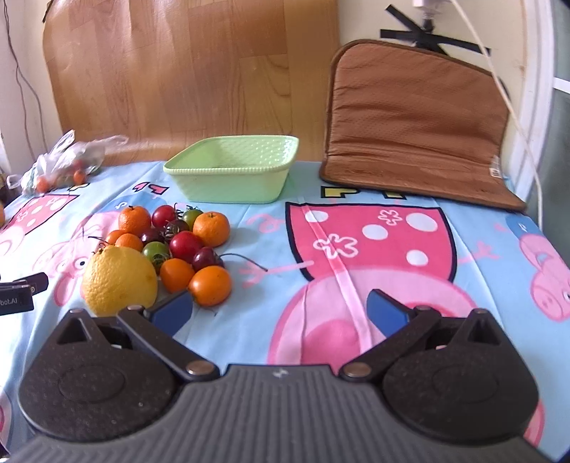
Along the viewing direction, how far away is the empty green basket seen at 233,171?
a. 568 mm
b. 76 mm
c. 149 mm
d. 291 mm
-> d
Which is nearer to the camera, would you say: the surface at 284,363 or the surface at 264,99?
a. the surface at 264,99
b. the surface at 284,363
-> b
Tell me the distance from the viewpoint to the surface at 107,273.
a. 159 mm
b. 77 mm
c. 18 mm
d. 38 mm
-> a
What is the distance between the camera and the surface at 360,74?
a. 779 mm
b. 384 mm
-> b
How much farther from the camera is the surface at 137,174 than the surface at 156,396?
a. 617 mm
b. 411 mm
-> b
